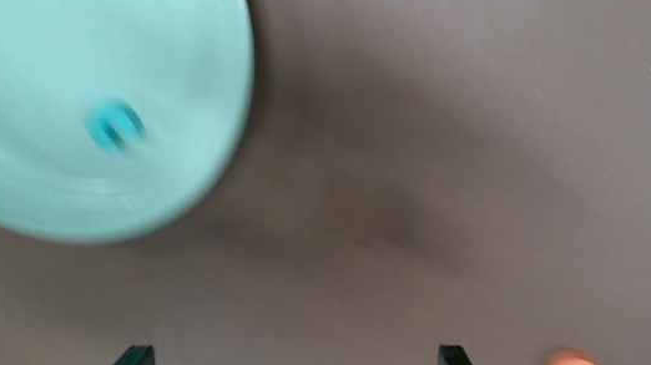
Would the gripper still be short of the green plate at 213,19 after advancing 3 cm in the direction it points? Yes
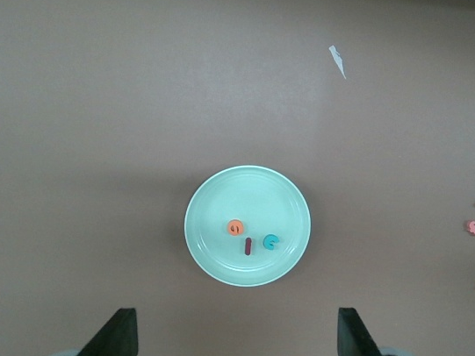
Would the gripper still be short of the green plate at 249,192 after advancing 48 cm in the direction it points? No
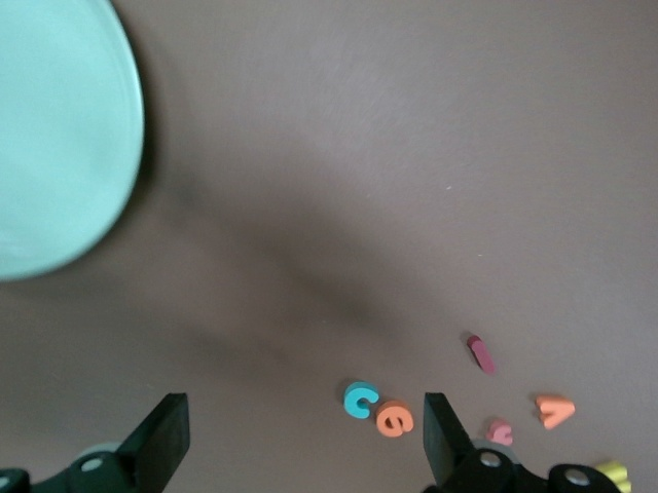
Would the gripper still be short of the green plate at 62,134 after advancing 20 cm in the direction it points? No
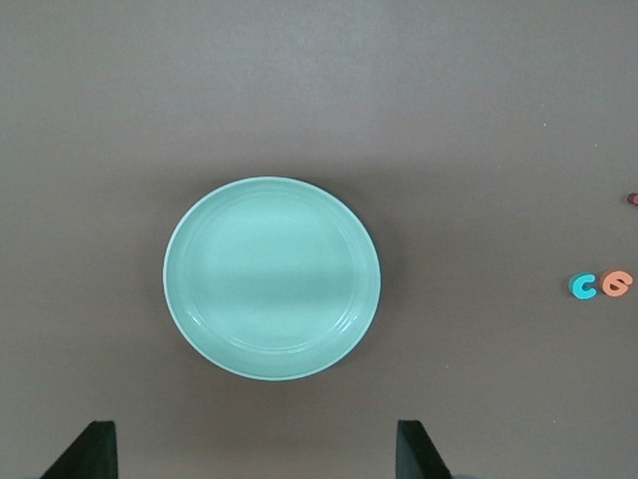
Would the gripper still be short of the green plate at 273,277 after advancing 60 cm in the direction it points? No
